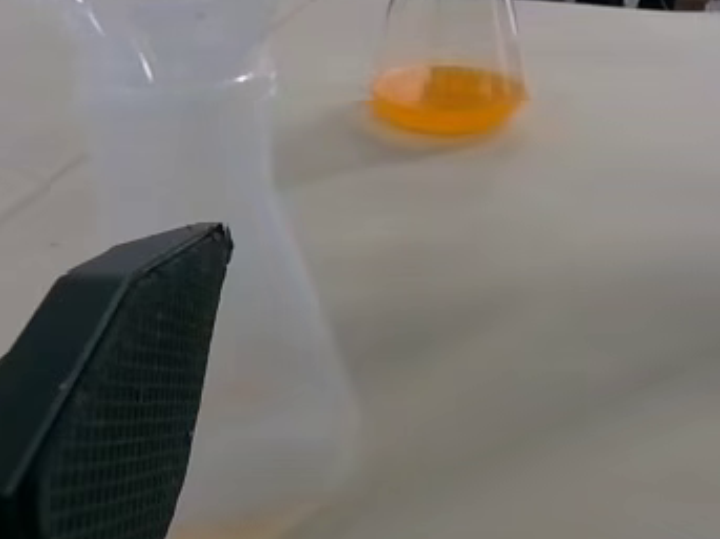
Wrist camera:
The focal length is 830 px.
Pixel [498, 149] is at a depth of 47 centimetres.
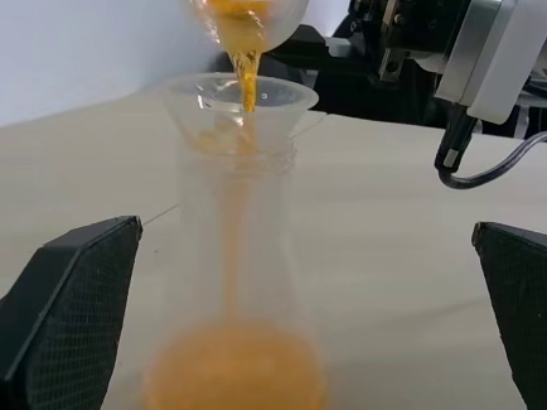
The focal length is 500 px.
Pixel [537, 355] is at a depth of 8 centimetres.
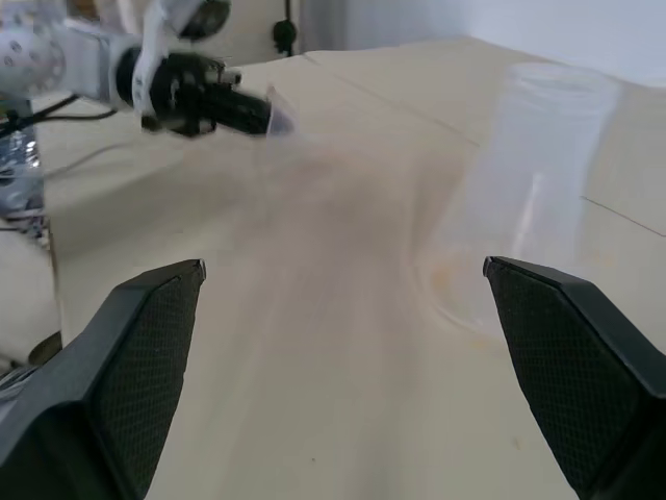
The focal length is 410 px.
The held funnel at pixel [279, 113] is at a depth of 31 centimetres.
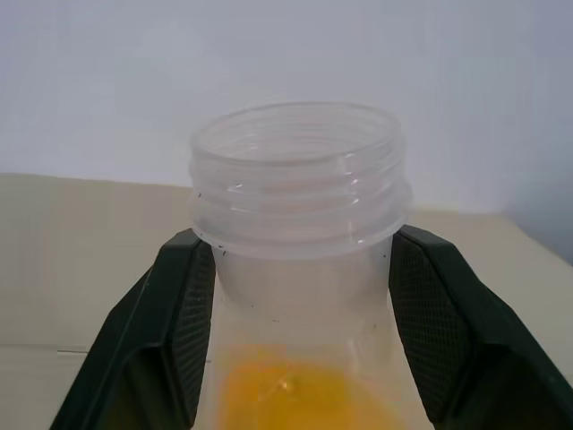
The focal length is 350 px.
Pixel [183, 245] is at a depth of 8 centimetres.
